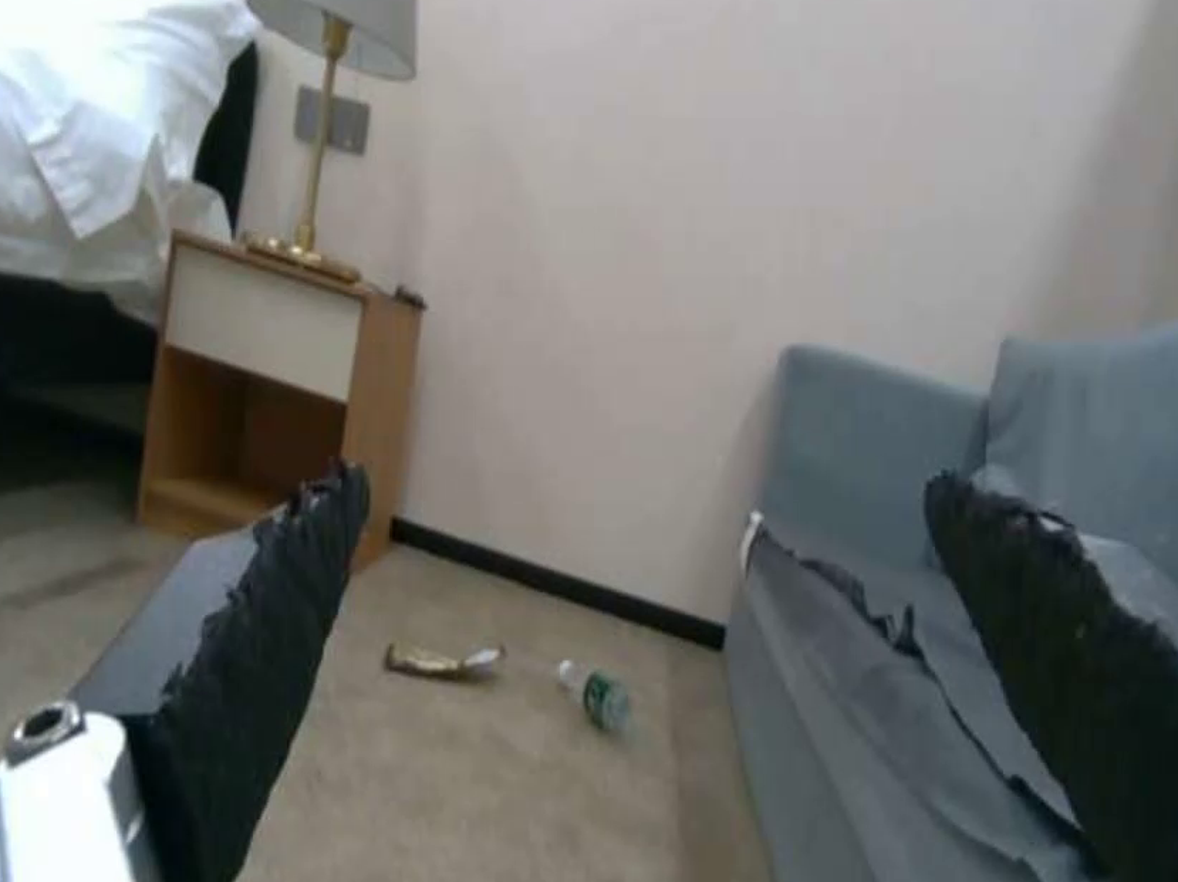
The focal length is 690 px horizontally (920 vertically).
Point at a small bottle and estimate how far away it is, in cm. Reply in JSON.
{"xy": [601, 693], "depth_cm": 117.0}
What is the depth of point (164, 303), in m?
1.32
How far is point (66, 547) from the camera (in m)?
1.18
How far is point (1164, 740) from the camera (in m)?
0.08
